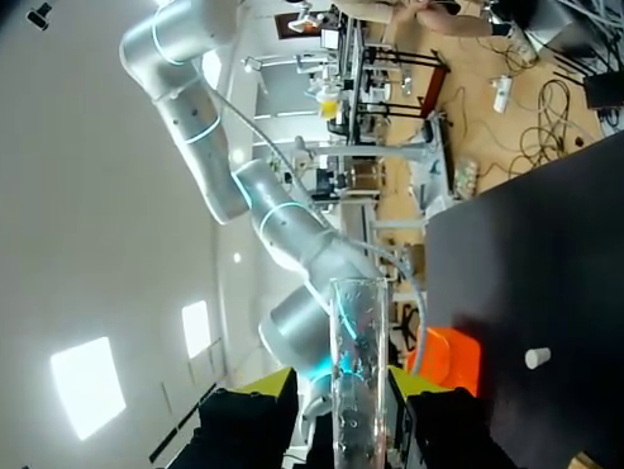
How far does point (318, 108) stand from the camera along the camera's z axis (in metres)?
5.455

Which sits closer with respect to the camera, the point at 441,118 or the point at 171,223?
the point at 441,118

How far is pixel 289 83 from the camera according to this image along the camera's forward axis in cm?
543.9

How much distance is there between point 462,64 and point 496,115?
0.614 meters

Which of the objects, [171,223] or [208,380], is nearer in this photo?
[171,223]

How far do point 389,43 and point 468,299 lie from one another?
3.428 m

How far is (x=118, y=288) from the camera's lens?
1714mm

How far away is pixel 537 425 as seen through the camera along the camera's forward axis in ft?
0.552

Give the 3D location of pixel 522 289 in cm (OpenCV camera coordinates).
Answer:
(26.1, 6.1, 25.5)

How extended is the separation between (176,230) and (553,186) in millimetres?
3098

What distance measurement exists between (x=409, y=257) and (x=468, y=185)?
843 mm

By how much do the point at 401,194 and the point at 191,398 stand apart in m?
3.608

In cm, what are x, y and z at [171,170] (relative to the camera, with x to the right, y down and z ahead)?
(-155.2, -74.2, 263.3)

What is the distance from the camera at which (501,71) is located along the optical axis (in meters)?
1.040

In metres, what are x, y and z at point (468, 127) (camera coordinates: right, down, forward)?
(1.053, -0.785, 1.537)

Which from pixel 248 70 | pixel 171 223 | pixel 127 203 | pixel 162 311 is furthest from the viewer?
pixel 248 70

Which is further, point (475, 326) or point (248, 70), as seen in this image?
point (248, 70)

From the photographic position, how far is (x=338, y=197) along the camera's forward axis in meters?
5.038

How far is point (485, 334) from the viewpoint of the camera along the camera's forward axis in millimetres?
334

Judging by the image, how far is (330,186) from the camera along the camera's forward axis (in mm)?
5188

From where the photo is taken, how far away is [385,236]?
4003 mm

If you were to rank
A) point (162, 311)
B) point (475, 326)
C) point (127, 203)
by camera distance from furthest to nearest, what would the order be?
point (162, 311) > point (127, 203) > point (475, 326)

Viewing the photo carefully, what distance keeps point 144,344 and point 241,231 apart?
3072 millimetres
